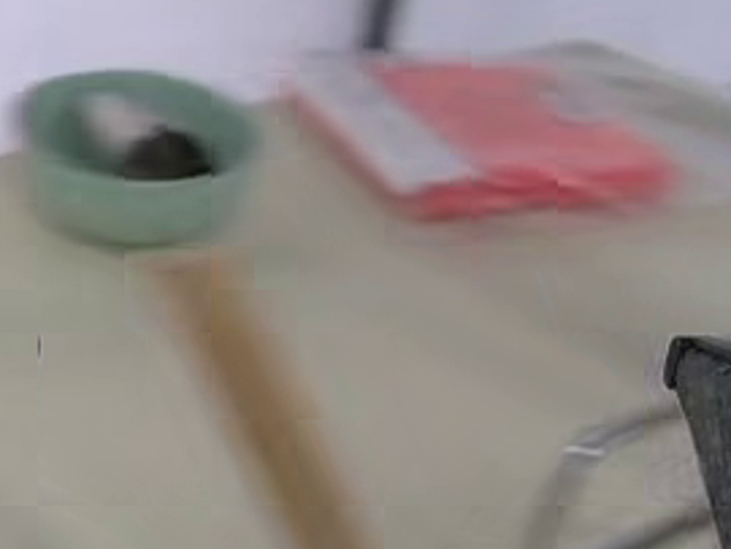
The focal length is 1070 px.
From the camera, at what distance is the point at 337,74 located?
78.6 centimetres

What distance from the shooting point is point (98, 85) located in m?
0.647

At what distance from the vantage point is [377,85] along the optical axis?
0.774 meters

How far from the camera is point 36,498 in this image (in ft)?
1.355

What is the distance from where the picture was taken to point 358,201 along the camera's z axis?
0.686m

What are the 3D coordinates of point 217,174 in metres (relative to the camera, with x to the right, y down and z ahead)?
(-0.088, -0.060, 0.632)

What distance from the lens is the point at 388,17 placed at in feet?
2.726

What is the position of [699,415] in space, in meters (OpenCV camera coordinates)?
(0.031, 0.013, 0.107)

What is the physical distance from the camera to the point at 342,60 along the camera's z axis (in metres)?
0.798

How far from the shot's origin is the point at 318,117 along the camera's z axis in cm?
76.0

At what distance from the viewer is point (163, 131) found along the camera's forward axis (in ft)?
2.036

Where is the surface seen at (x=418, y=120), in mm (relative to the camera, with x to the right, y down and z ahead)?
(34, -105, 738)
